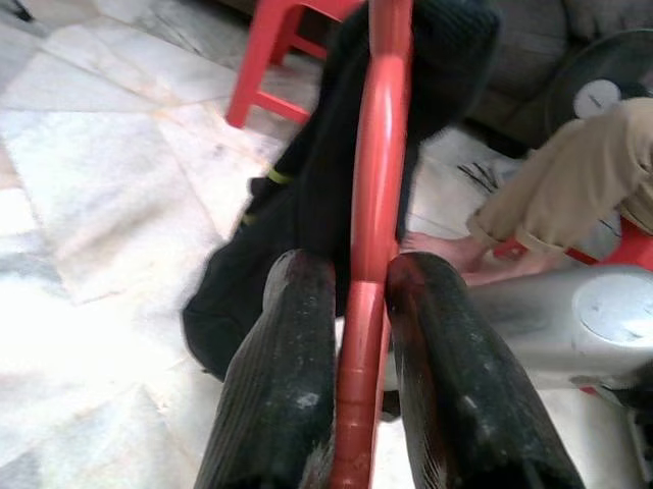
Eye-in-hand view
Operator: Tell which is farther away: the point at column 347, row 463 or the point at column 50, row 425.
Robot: point at column 50, row 425
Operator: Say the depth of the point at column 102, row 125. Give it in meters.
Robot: 0.946
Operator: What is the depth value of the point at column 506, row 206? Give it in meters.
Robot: 0.928
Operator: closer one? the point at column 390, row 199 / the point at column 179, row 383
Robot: point at column 390, row 199
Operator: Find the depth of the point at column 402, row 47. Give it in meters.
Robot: 0.103
